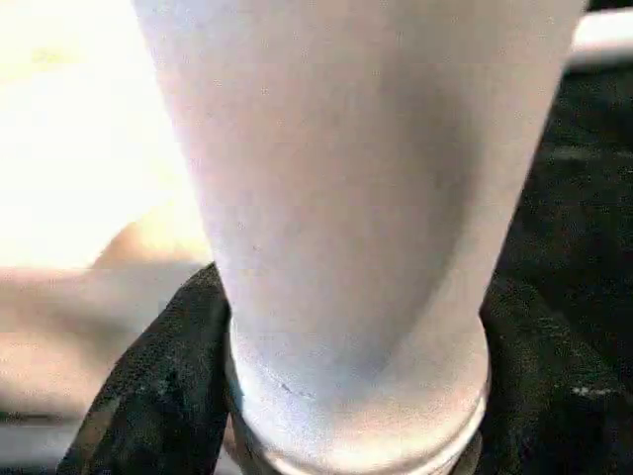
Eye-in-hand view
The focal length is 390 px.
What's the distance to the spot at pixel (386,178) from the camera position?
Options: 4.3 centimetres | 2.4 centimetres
4.3 centimetres
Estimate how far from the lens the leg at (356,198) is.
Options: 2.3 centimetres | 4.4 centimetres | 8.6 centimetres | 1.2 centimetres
4.4 centimetres
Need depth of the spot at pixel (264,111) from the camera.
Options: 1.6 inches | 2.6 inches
1.6 inches
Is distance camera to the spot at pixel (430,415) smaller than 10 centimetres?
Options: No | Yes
Yes
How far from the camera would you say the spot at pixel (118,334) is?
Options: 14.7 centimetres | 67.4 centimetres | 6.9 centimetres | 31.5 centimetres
14.7 centimetres
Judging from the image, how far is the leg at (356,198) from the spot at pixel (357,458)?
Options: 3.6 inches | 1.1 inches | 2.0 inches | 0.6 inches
2.0 inches
